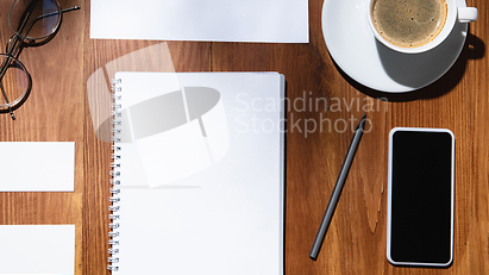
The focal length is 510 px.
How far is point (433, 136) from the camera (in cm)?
52.5
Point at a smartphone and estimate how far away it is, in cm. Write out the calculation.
Position in the image: (420, 197)
Endpoints: (420, 266), (421, 129)
Span in the image = sqrt((421 - 420)^2 + (266 - 129)^2) = 137 px
True span ≈ 13.9 cm
Distance = focal length * true span / span in the image = 510 * 13.9 / 137 = 51.7 cm
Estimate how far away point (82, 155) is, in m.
0.53
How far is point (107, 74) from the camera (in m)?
0.53
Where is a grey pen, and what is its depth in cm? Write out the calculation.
Position in the image: (338, 188)
Endpoints: (312, 258), (365, 114)
Span in the image = sqrt((365 - 312)^2 + (258 - 114)^2) = 153 px
True span ≈ 15.6 cm
Distance = focal length * true span / span in the image = 510 * 15.6 / 153 = 52.0 cm
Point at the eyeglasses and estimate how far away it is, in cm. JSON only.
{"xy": [7, 64], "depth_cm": 52.8}
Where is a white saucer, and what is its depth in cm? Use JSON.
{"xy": [359, 33], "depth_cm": 51.8}
